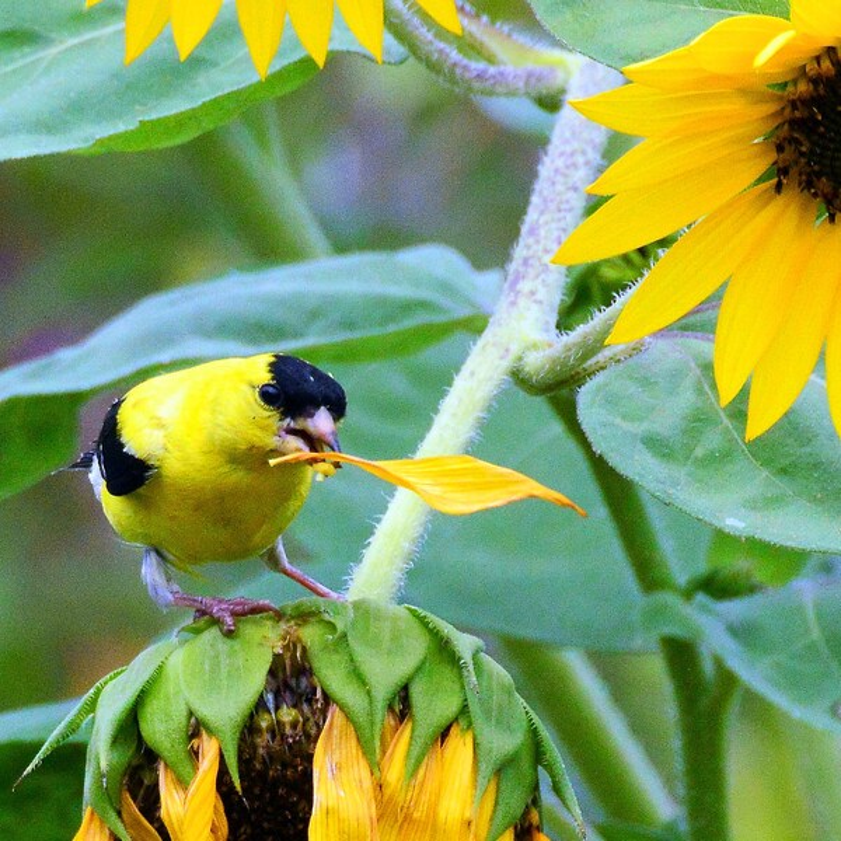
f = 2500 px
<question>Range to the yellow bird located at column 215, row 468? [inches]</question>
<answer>25.2 inches</answer>
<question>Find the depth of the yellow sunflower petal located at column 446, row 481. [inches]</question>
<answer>17.9 inches</answer>
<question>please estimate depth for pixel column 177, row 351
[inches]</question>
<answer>24.5 inches</answer>
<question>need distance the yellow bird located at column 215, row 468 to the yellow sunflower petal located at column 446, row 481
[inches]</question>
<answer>7.6 inches</answer>
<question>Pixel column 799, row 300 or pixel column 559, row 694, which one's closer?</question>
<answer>pixel column 799, row 300</answer>
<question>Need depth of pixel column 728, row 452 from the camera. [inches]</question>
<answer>20.6 inches</answer>
